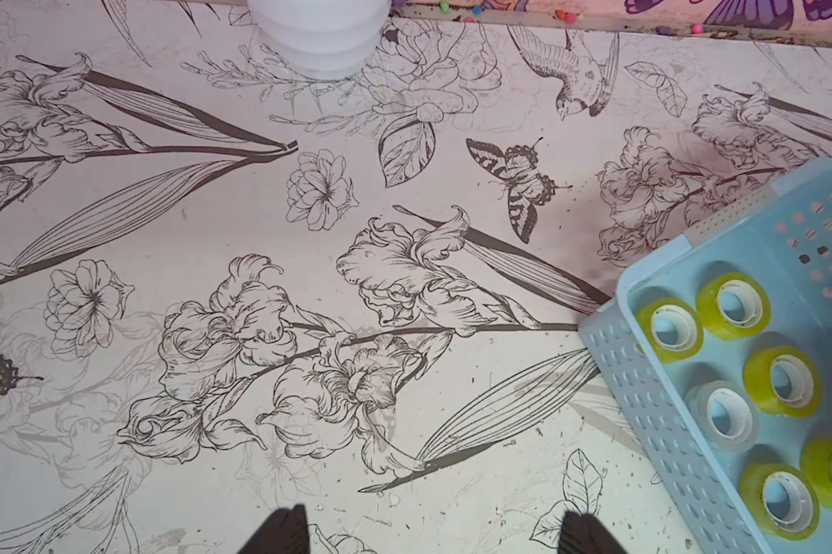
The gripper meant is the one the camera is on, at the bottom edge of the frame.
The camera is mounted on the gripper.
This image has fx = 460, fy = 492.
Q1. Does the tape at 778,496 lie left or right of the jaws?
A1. right

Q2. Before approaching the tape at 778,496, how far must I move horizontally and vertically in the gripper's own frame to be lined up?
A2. right: 249 mm / down: 197 mm

